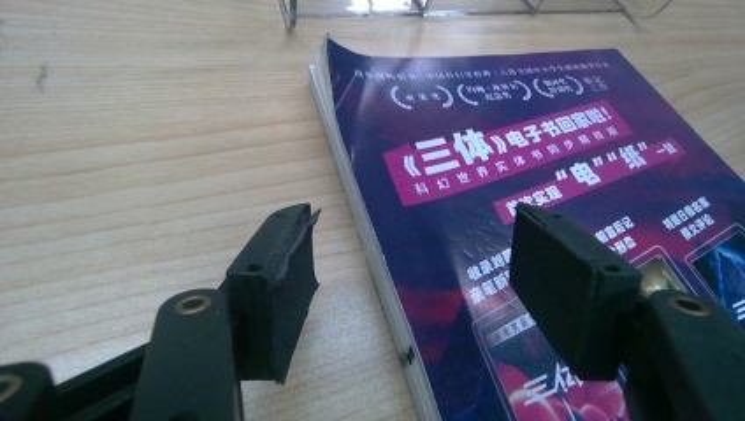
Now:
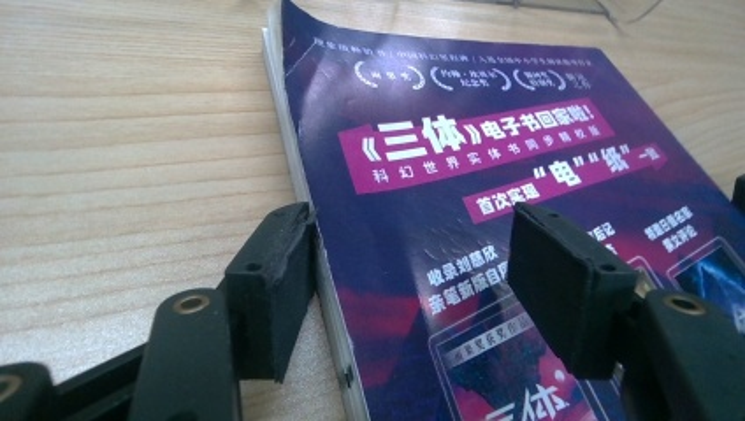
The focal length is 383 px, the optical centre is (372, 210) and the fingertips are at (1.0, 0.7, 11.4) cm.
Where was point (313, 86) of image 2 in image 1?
[359, 115]
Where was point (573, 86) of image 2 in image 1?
[591, 90]
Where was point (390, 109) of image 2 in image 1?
[425, 128]
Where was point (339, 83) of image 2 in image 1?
[380, 109]
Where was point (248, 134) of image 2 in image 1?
[306, 159]
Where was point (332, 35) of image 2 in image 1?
[370, 66]
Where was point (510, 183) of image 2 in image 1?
[535, 186]
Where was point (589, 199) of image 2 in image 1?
[609, 195]
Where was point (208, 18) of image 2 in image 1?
[261, 58]
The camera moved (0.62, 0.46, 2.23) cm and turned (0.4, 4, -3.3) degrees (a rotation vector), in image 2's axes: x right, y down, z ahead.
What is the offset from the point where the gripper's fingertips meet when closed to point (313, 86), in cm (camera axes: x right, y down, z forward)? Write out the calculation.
Same point in image 1: (359, 115)
Lens distortion: small
With the camera's turn undone = (359, 115) rotated by (-0.4, -4, 3.3) degrees = (338, 116)
Parallax in y = 116 - 86 = 30 px
Pixels from centre = 116 - 210 = -94 px
Depth = (focal length * move down - pixels from centre * move ahead) / parallax = (383 * 0.46 - (-94) * 2.23) / 30 = (176.18 - (-209.62)) / 30 = 385.8 / 30 = 12.9 cm
Right of the camera = (x - centre x) * depth / focal length = (313 - 372) * 12.9 / 383 = -2.0 cm
Down from the camera = (y - centre y) * depth / focal length = (86 - 210) * 12.9 / 383 = -4.2 cm
From the fingertips = (right, down, depth) - fingertips = (-2.0, -4.2, 12.9) - (1.0, 0.7, 11.4) = (-3.0, -4.9, 1.5) cm
Between the fingers? no
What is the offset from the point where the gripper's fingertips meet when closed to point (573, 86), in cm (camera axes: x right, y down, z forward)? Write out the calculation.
Same point in image 1: (591, 90)
Lens distortion: small
With the camera's turn undone = (591, 90) rotated by (-0.4, -4, 3.3) degrees = (563, 109)
Parallax in y = 109 - 86 = 23 px
Pixels from centre = 109 - 210 = -101 px
Depth = (focal length * move down - pixels from centre * move ahead) / parallax = (383 * 0.46 - (-101) * 2.23) / 23 = (176.18 - (-225.23)) / 23 = 401.41 / 23 = 17.5 cm
Right of the camera = (x - centre x) * depth / focal length = (573 - 372) * 17.5 / 383 = 9.2 cm
Down from the camera = (y - centre y) * depth / focal length = (86 - 210) * 17.5 / 383 = -5.7 cm
From the fingertips = (right, down, depth) - fingertips = (9.2, -5.7, 17.5) - (1.0, 0.7, 11.4) = (8.2, -6.4, 6.1) cm
Between the fingers? no
